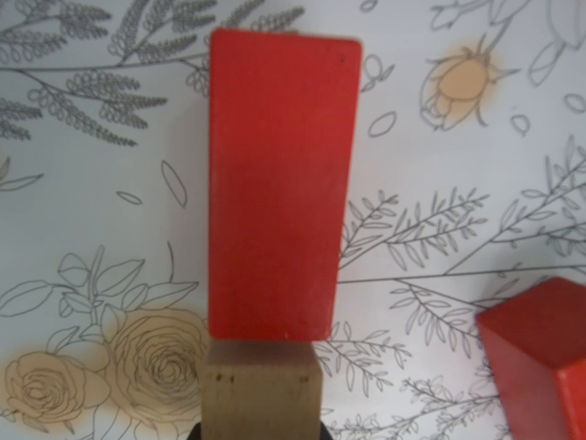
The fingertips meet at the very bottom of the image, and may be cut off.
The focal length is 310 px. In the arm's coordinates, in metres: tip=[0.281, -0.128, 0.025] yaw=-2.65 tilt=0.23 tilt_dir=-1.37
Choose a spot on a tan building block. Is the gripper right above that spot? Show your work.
Tan building block: pixel (261, 416)
Spot straight below the gripper: (254, 435)
Gap right in the image ≈ 0.000 m
Gap up in the image ≈ 0.021 m
Image right, in the arm's axes = (cos(yaw), sin(yaw)) = (cos(-2.65), sin(-2.65)) = (-0.882, -0.472)
Image up, in the arm's axes = (-sin(yaw), cos(yaw)) = (0.472, -0.882)
Move = gap right × image right + gap up × image up = 0.000 × (-0.882, -0.472) + 0.021 × (0.472, -0.882) = (0.010, -0.019) m
Target = tip + move = (0.281, -0.128) + (0.010, -0.019) = (0.291, -0.147) m
Distance to move = √(0.010² + (-0.019)²) = 0.021 m
Lined up (within 0.02 m)? 0.021 ≥ 0.02, so no
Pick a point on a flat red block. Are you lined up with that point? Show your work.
Flat red block: pixel (280, 189)
Spot straight below the gripper: (254, 435)
Gap right in the image ≈ 0.004 m
Gap up in the image ≈ 0.071 m
Image right, in the arm's axes = (cos(yaw), sin(yaw)) = (cos(-2.65), sin(-2.65)) = (-0.882, -0.472)
Image up, in the arm's axes = (-sin(yaw), cos(yaw)) = (0.472, -0.882)
Move = gap right × image right + gap up × image up = 0.004 × (-0.882, -0.472) + 0.071 × (0.472, -0.882) = (0.030, -0.065) m
Target = tip + move = (0.281, -0.128) + (0.030, -0.065) = (0.311, -0.193) m
Distance to move = √(0.030² + (-0.065)²) = 0.072 m
Lined up (within 0.02 m)? 0.072 ≥ 0.02, so no
